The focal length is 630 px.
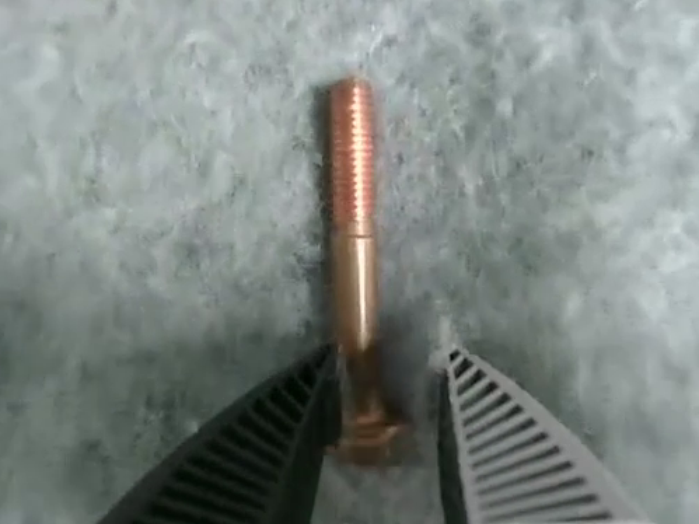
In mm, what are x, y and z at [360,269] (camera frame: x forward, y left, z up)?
(125, -2, -2)

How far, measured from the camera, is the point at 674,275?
12.5 cm

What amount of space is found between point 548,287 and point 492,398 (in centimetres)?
3.3

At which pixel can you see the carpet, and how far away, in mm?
(632, 139), 122 mm

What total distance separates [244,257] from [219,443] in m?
0.043

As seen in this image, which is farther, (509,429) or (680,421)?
(680,421)

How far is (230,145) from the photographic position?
129 millimetres

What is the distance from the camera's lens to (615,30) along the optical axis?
0.120m

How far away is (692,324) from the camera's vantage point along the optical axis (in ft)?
0.415

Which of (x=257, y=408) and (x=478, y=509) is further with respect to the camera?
(x=257, y=408)

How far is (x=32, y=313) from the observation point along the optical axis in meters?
0.135

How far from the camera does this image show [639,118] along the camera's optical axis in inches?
4.79

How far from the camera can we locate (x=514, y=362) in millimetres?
130

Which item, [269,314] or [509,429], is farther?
[269,314]

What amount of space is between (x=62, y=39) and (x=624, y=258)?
0.394 ft

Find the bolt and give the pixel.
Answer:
[355,209]

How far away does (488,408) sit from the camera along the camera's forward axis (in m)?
0.103

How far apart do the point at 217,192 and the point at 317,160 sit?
0.84 inches

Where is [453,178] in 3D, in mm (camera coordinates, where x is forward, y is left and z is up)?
(126, -21, 17)
